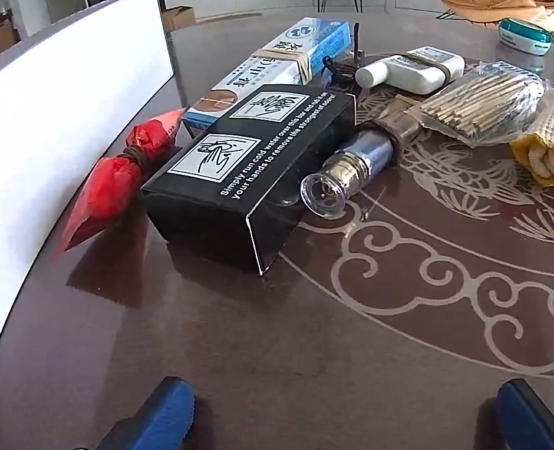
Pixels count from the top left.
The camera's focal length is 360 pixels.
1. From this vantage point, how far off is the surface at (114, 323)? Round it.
In camera coordinates, the surface at (114, 323) has a depth of 6 in.
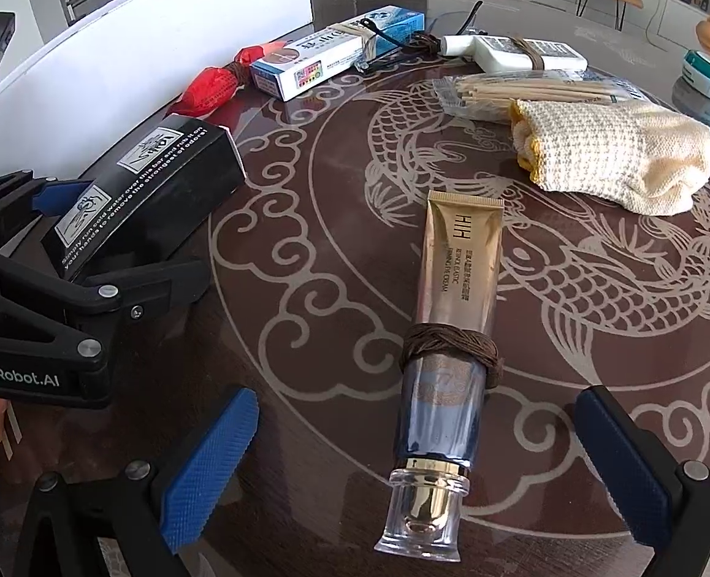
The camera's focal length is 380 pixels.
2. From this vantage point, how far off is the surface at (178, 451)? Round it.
In camera coordinates, the surface at (178, 451) has a depth of 3 in.
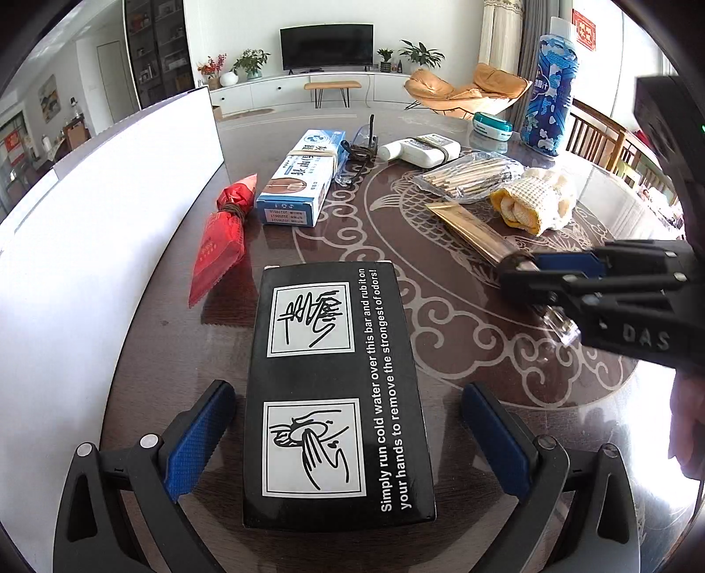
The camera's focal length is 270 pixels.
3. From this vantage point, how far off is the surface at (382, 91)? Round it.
In camera coordinates, the surface at (382, 91) has a depth of 78 in.
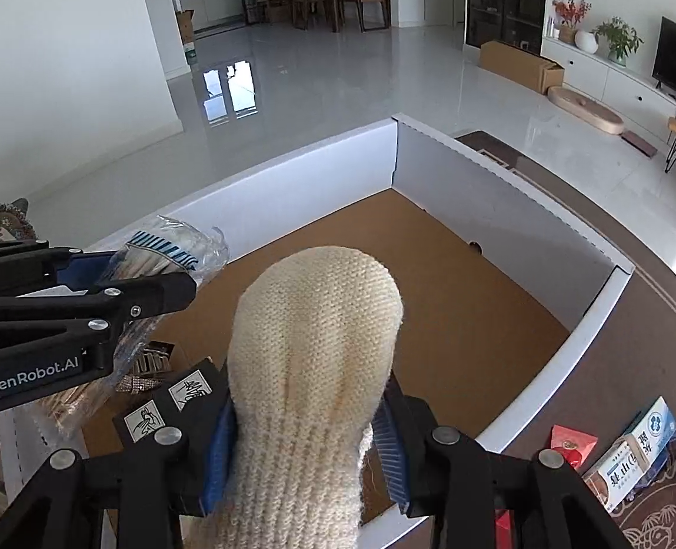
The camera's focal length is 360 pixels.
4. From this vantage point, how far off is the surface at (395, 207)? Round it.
In camera coordinates, the surface at (395, 207) has a depth of 17 in.
